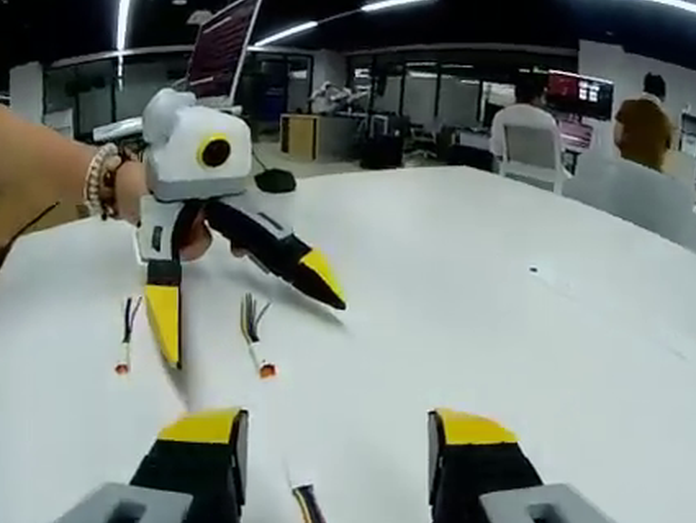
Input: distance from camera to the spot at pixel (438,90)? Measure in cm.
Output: The spot at pixel (438,90) sits about 498.6 centimeters away.
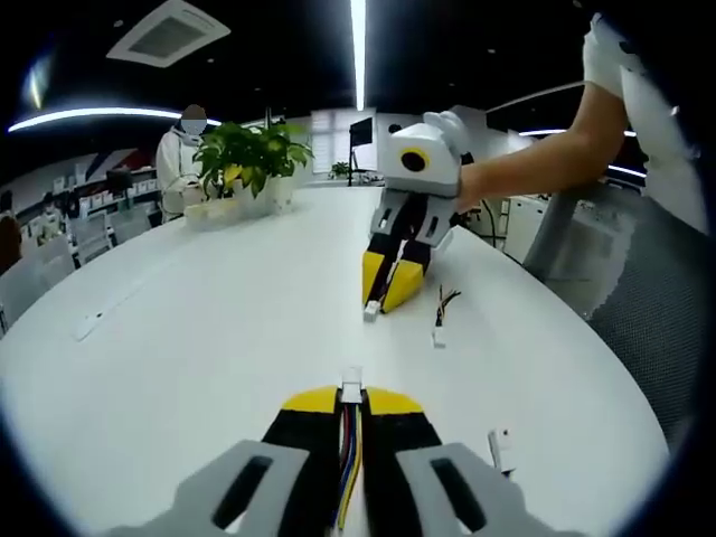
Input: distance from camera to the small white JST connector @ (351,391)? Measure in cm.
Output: The small white JST connector @ (351,391) sits about 11.5 centimeters away.
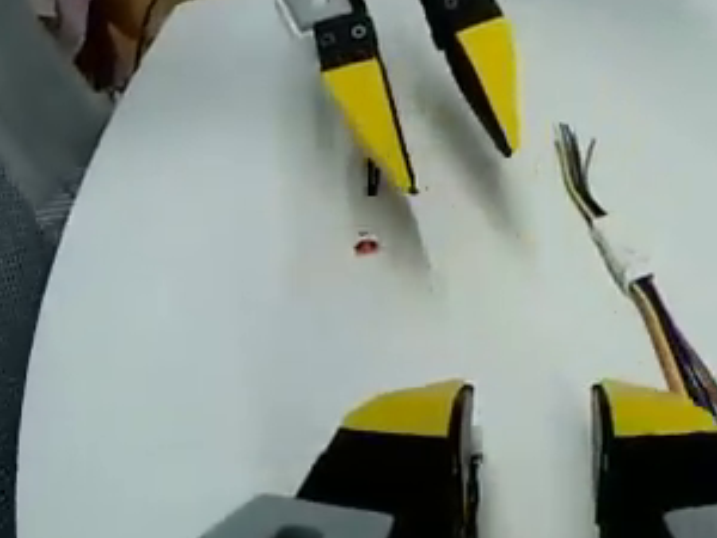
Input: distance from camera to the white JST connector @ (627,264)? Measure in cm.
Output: The white JST connector @ (627,264) sits about 16.4 centimeters away.
